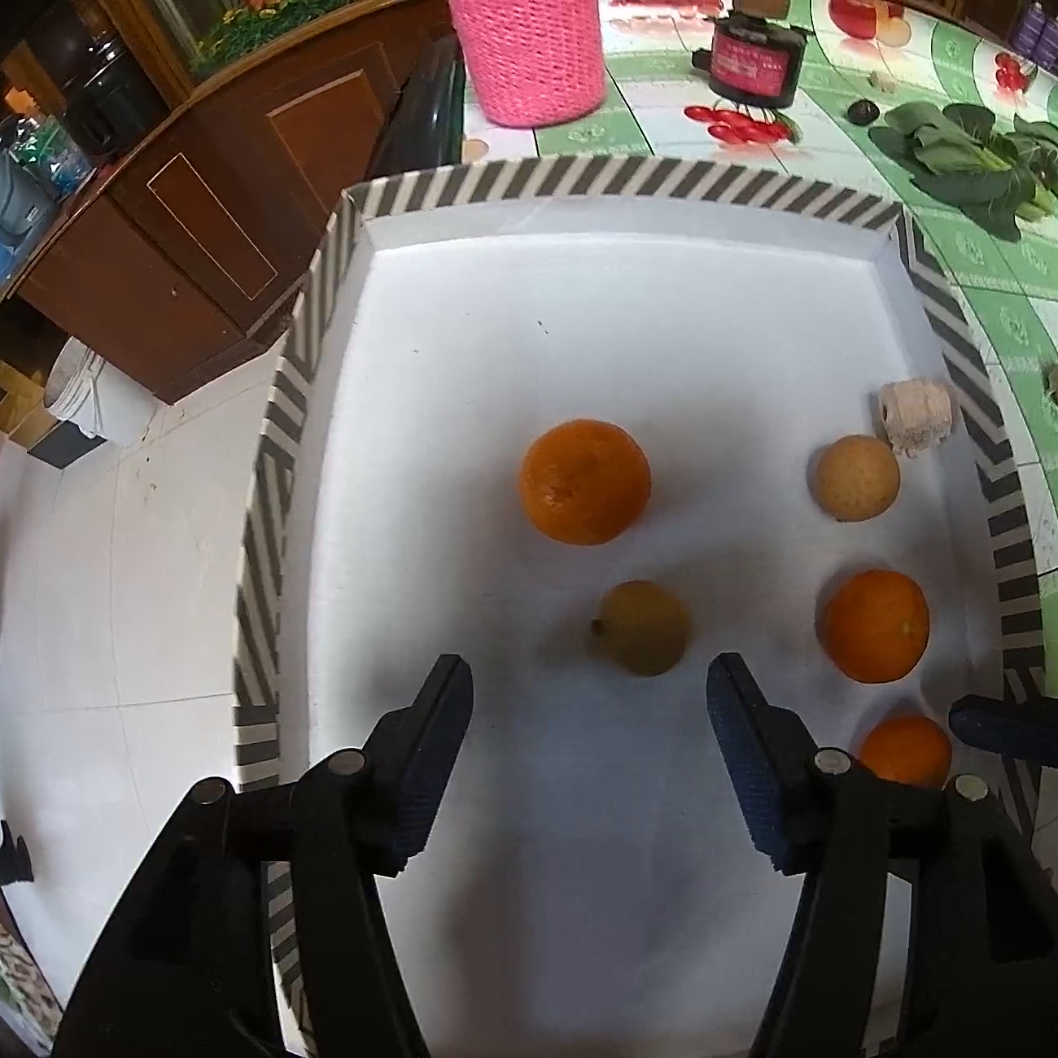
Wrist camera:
Panning which way, right or left, would bring the striped-rimmed tray @ 290,455 through the centre of the view before it exits?
left
Someone behind the camera has a finger on the tan fruit @ 854,477. Should I tell them to slide it left or right to reach the yellow-green fruit @ 643,627?
left
If the yellow-green fruit @ 643,627 and the tan fruit @ 854,477 were packed in a box in reverse order from how the photo shows them, which side would the yellow-green fruit @ 643,627 be on, right or left?
right
